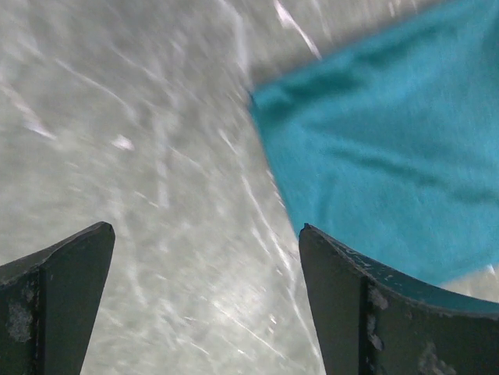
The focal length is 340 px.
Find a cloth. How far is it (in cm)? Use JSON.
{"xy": [404, 126], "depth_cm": 29.9}
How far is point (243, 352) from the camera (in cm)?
34.3
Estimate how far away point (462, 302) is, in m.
0.067
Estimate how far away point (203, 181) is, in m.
0.312
